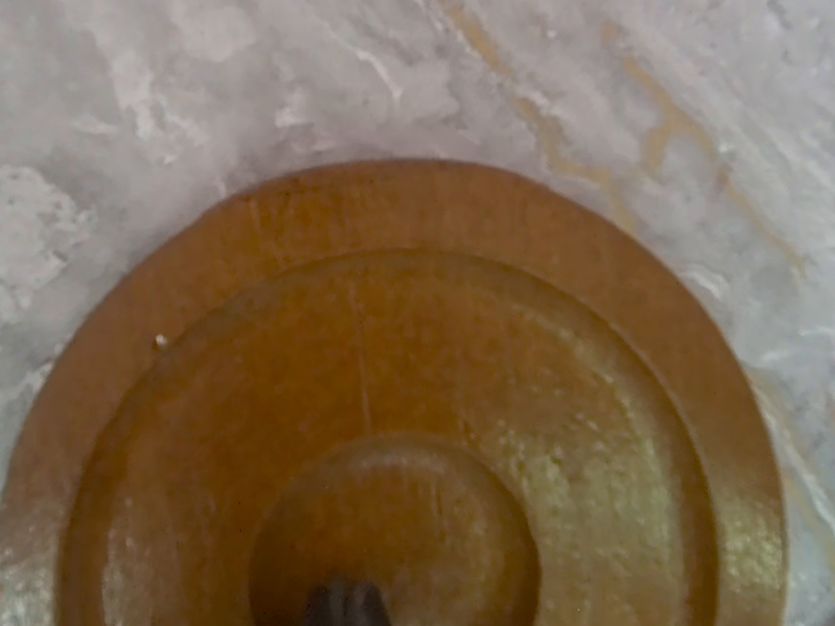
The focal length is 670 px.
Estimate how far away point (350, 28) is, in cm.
9.6
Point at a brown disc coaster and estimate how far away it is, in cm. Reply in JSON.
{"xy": [402, 381], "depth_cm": 9.4}
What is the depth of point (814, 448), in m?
0.105
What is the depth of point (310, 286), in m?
0.092
